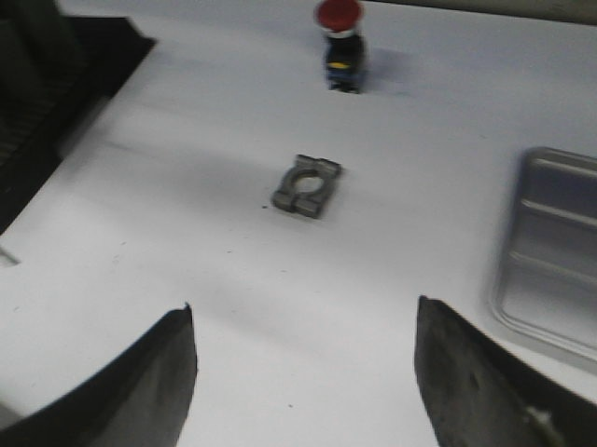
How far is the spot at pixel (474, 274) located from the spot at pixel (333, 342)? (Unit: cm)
10.9 cm.
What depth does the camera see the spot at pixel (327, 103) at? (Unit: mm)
430 mm.
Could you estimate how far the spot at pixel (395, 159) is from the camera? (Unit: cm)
38.4 cm.
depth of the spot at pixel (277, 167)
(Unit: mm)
402 mm.
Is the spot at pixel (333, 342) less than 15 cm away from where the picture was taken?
No.
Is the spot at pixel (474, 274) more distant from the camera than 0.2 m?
Yes.
